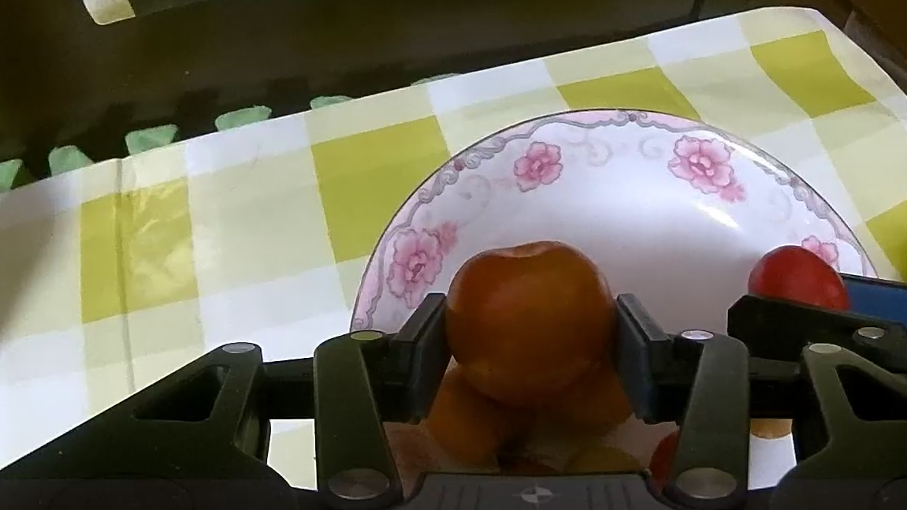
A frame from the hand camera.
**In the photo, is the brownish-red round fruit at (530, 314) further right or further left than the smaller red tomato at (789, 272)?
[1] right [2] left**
2

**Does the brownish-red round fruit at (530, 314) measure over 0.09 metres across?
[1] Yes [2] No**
2

